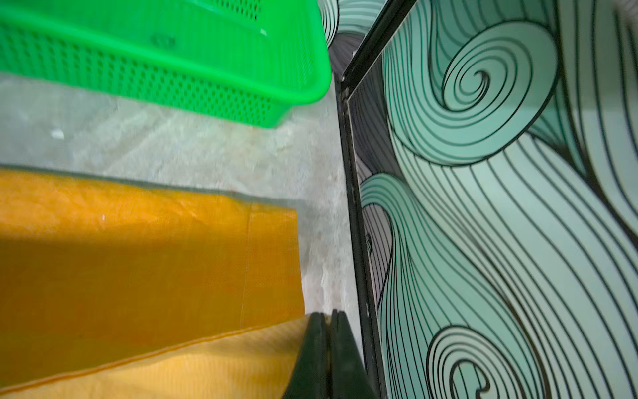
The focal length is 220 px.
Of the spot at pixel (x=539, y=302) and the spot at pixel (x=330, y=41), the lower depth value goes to the spot at pixel (x=539, y=302).
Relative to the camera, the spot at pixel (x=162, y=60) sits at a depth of eighteen centimetres.
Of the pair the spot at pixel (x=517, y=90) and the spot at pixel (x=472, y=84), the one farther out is the spot at pixel (x=472, y=84).
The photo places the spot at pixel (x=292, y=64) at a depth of thirty-three centimetres.
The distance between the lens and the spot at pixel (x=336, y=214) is thirty-two centimetres.
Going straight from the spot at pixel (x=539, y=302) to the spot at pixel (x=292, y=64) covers thirty-eight centimetres.
